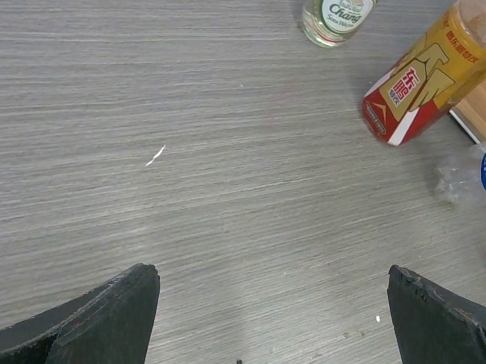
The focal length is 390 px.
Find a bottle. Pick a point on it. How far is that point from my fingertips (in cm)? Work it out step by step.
Where the fingertips would meet: pixel (273, 276), depth ≈ 14.9 cm
Bottle: pixel (477, 34), depth ≈ 29.3 cm
Ahead = object depth - fingertip depth = 29.3 - 14.9 = 14.4 cm
Right of the fingertips ≈ 15.1 cm
Down from the fingertips ≈ -16.5 cm
Distance = √(ahead² + right² + down²) = √(14.4² + 15.1² + (-16.5)²) = 26.6 cm
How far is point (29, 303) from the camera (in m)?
0.26
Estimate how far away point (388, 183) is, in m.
0.40
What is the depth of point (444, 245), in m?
0.41
